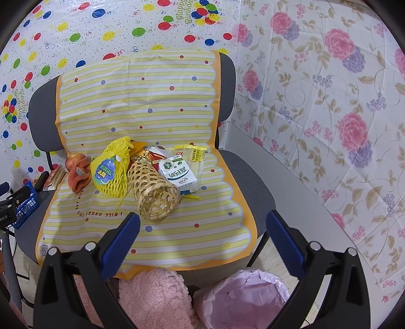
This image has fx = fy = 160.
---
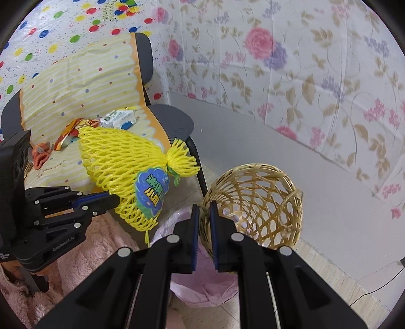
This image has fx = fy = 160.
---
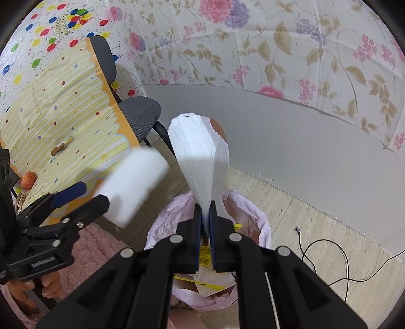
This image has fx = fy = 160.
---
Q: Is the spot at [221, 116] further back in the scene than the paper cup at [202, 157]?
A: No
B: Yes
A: B
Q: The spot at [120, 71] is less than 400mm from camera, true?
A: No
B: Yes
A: A
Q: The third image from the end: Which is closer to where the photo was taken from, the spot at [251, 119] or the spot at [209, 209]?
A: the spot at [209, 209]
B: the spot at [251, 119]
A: A
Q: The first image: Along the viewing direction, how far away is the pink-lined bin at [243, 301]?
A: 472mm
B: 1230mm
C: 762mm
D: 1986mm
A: A
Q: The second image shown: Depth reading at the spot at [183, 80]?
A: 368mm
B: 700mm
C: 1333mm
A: B
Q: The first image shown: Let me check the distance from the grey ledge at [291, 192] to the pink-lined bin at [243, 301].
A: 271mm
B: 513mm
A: B
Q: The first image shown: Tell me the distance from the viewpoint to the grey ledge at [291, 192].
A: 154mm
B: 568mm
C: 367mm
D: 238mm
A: B
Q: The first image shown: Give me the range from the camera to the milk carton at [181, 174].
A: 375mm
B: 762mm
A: A
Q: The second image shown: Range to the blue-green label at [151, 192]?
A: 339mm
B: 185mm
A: B
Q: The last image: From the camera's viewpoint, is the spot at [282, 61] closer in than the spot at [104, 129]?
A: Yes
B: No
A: A
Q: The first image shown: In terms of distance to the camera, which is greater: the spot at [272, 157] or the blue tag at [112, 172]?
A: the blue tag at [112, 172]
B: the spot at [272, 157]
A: B
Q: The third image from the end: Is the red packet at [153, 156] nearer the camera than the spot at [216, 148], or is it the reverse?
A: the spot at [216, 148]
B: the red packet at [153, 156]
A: B
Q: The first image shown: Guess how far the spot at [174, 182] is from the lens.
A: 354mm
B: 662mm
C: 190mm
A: A
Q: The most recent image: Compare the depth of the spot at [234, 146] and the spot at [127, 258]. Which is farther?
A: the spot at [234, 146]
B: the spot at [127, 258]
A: A
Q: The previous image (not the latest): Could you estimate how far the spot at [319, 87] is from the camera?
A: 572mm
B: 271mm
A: B
